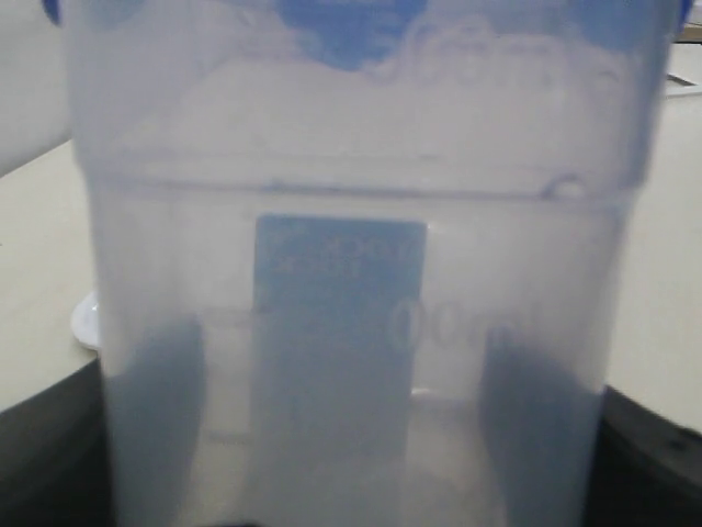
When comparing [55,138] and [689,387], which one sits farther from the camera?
[55,138]

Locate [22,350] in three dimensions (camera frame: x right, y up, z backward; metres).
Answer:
(-0.172, -0.059, -0.287)

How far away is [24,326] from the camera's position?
11.98 inches

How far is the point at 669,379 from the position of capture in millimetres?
245

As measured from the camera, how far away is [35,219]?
414 millimetres

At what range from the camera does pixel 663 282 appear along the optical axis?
0.999 ft

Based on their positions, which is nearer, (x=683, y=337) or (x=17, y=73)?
(x=683, y=337)

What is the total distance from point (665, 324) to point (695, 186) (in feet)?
0.57

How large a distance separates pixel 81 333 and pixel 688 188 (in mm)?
411

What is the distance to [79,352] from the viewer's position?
0.927 feet

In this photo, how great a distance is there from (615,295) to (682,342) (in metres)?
0.04

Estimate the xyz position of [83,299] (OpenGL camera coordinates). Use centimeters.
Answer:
(-15.1, -3.4, -31.1)

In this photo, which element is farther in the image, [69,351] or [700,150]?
[700,150]

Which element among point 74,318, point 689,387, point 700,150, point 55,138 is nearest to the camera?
point 689,387

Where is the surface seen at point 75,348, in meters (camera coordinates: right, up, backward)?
(-0.143, -0.057, -0.285)

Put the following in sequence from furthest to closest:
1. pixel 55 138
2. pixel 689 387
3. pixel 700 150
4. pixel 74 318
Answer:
pixel 55 138, pixel 700 150, pixel 74 318, pixel 689 387

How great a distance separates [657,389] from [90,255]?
0.34 metres

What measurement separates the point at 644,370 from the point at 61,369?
281mm

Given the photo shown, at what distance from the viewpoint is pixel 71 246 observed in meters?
0.38

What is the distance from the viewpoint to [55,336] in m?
0.29

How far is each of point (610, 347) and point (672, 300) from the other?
5.7 cm

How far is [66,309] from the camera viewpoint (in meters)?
0.32

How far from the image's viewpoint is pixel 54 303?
321 mm
